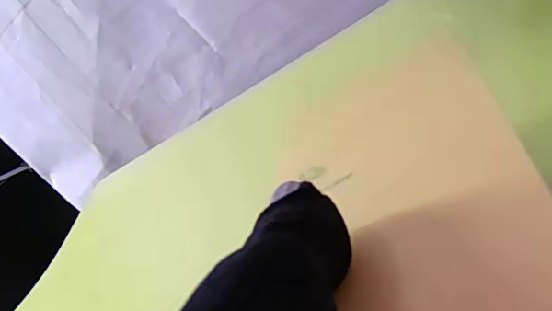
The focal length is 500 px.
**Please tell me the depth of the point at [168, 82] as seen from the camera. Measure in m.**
0.684 metres

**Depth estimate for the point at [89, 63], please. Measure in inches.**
27.9 inches

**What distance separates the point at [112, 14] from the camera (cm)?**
65.8 centimetres

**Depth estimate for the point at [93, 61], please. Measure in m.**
0.707 metres

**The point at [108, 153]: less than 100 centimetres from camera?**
Yes

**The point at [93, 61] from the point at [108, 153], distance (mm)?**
144 millimetres

